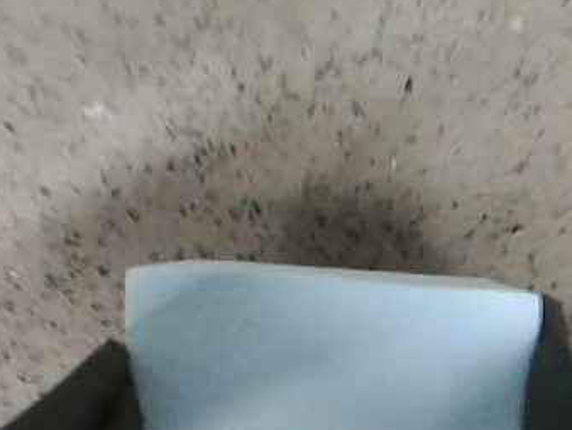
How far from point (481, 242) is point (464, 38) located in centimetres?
4.9

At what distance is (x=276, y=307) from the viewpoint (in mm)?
110

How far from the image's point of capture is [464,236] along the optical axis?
0.635 feet

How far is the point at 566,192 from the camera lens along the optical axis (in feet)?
0.631

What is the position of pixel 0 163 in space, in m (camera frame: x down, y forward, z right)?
(-0.012, 0.201, -0.067)

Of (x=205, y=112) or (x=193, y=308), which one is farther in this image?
(x=205, y=112)

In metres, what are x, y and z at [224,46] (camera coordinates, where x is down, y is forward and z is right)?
(-0.040, 0.200, -0.015)

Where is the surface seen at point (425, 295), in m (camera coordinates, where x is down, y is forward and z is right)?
(0.011, 0.110, 0.019)

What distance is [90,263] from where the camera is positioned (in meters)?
0.199

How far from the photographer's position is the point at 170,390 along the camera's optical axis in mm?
111

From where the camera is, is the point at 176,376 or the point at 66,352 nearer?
the point at 176,376

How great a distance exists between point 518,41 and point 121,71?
0.311 feet

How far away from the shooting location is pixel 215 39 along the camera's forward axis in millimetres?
200

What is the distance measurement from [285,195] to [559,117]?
0.068 meters

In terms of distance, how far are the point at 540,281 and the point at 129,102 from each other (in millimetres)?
106

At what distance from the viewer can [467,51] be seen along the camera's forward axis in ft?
0.642

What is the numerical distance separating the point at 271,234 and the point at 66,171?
50 mm

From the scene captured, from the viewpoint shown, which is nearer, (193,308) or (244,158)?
(193,308)

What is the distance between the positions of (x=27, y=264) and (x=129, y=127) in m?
0.040

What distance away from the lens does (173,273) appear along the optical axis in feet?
0.364

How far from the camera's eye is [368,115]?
0.645 ft
